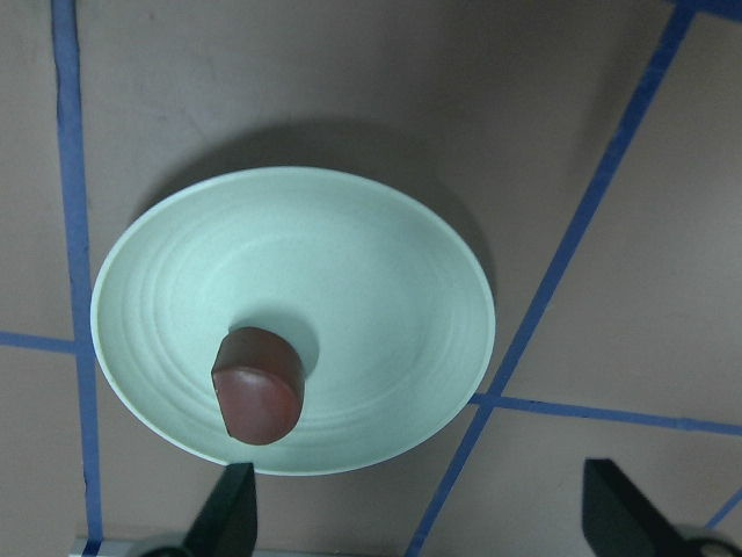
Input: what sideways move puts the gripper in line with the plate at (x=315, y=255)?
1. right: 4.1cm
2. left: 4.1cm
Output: 2
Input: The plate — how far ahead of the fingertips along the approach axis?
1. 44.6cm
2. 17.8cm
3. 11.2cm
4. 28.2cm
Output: 3
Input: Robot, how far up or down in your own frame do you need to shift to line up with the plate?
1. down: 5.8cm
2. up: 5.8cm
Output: 2
